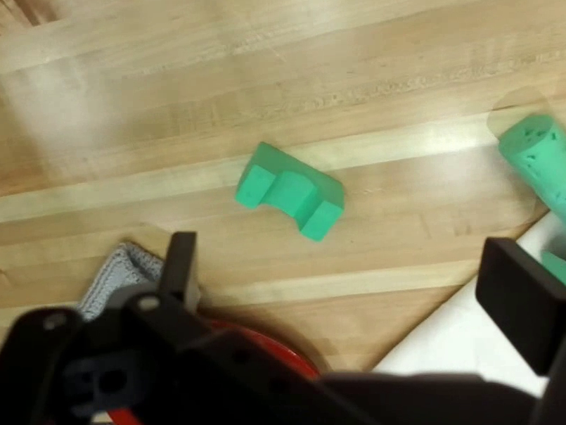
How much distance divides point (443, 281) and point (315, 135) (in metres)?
0.172

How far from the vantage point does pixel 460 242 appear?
0.430 metres

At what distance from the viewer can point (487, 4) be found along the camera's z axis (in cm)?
33.2

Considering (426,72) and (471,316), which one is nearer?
(426,72)

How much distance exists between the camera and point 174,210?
441mm

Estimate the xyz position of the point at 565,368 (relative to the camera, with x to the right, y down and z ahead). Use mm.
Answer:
(48, 27, 93)

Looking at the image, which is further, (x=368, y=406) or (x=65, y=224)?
(x=65, y=224)

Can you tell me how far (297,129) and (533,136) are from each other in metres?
0.159

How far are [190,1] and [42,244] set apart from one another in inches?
10.83

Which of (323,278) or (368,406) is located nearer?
(368,406)

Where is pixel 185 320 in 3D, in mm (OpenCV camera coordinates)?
(-20, 23, 107)

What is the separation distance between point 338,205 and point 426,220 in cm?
8.3

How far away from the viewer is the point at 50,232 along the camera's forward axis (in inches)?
18.37

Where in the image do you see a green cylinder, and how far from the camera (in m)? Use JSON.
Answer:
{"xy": [548, 165], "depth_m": 0.347}

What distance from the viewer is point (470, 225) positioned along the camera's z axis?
1.383 feet

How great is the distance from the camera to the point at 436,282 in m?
0.454

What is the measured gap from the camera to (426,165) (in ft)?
1.306

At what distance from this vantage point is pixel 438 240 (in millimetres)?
432
